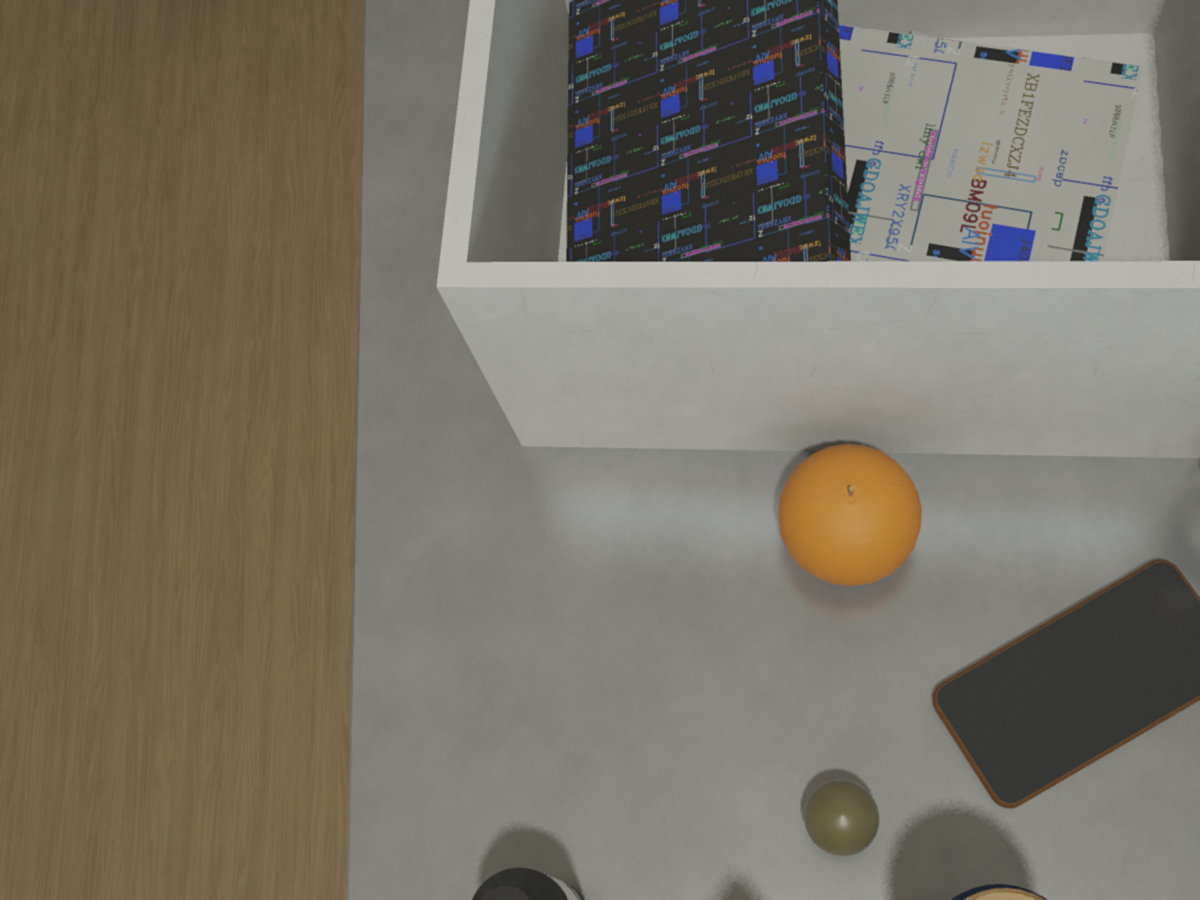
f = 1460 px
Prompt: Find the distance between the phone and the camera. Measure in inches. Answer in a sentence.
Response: The range from the camera to the phone is 31.3 inches.

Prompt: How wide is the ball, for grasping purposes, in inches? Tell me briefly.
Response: The width across the ball works out to 1.5 inches.

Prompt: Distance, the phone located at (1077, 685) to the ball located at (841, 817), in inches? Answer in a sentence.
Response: A string stretched from the phone located at (1077, 685) to the ball located at (841, 817) would measure 6.0 inches.

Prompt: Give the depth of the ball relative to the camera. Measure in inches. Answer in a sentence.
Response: By my estimate, the ball is 29.8 inches from the camera.

